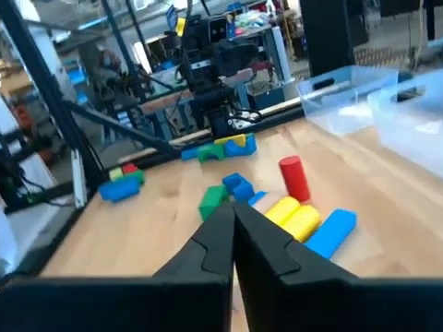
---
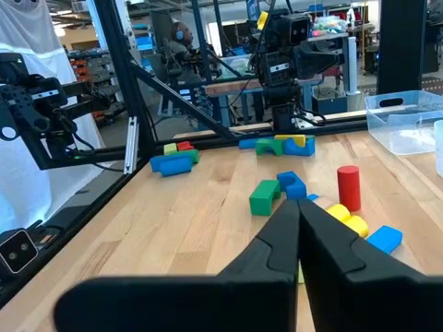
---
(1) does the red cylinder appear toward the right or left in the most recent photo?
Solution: right
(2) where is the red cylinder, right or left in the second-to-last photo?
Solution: right
